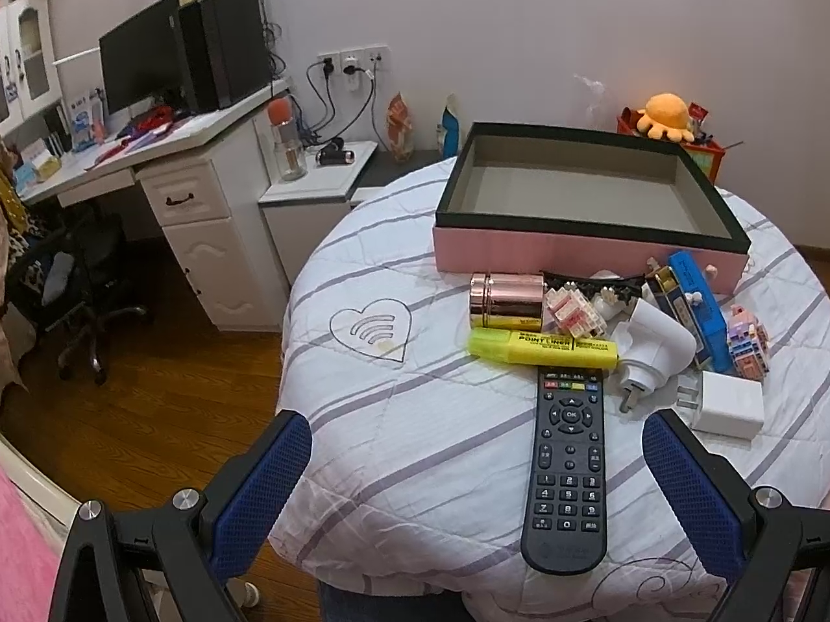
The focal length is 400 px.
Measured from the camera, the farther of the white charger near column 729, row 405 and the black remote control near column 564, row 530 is the white charger.
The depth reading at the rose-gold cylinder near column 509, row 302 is 278 millimeters.
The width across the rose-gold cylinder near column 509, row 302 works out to 51 millimeters.
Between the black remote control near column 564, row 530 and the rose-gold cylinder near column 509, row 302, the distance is 156 millimeters.
